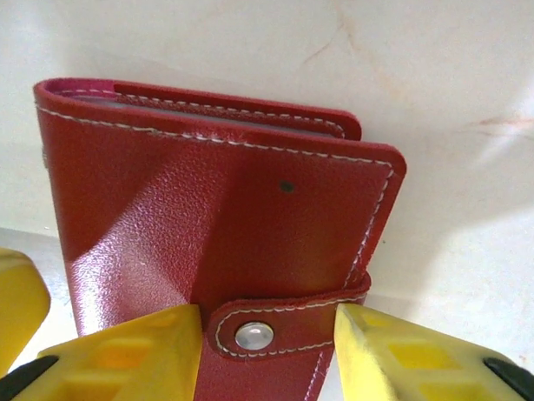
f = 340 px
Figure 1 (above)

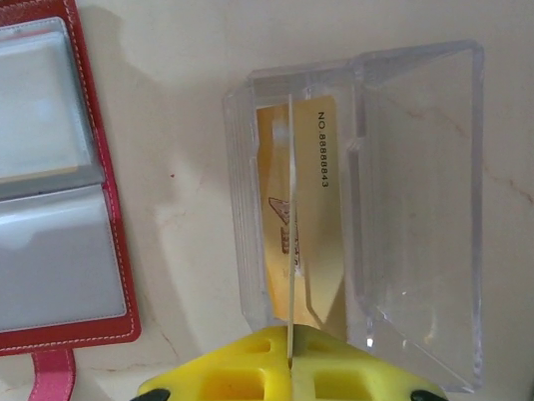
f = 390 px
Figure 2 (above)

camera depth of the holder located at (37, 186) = 177 mm
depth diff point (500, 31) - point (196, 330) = -34 mm
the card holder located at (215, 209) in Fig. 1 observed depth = 73 mm
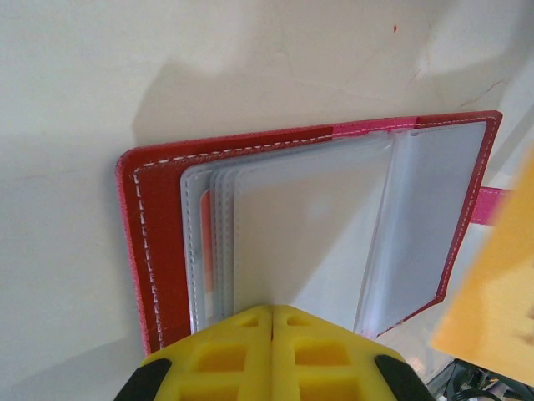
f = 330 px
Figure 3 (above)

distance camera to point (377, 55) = 98 mm
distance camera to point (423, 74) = 115 mm
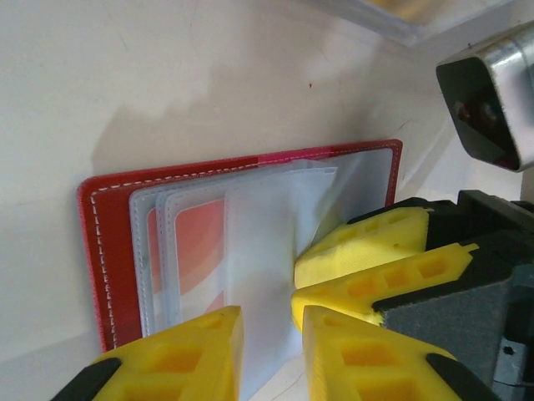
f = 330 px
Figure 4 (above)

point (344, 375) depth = 58 mm
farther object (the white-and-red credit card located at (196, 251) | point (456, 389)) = the white-and-red credit card located at (196, 251)
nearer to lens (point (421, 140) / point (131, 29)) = point (131, 29)
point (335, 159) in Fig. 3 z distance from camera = 89 mm
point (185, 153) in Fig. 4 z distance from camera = 102 mm
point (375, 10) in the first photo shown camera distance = 68 mm
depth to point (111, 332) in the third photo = 78 mm
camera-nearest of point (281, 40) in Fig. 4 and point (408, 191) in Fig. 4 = point (281, 40) in Fig. 4
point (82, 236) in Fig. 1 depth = 77 mm
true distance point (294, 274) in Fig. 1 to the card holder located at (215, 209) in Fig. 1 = 25 mm
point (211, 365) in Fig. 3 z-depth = 72 mm
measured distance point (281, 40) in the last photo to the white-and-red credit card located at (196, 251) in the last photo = 78 mm
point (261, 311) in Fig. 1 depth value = 83 mm
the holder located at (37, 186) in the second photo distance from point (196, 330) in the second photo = 97 mm
